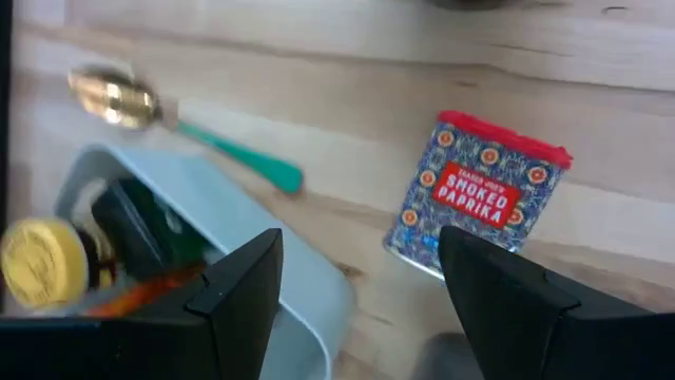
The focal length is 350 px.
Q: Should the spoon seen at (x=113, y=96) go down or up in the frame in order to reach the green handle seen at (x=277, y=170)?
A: Down.
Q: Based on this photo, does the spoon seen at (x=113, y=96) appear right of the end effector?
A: No.
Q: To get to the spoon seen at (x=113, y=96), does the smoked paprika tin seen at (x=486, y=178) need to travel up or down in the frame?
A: Up.
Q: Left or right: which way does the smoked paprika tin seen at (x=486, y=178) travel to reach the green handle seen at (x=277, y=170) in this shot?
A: Left.
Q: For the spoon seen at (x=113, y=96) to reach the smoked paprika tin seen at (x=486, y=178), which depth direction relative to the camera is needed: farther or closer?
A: Closer.
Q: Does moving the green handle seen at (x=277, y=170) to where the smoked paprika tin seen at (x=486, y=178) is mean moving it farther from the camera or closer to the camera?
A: Closer.
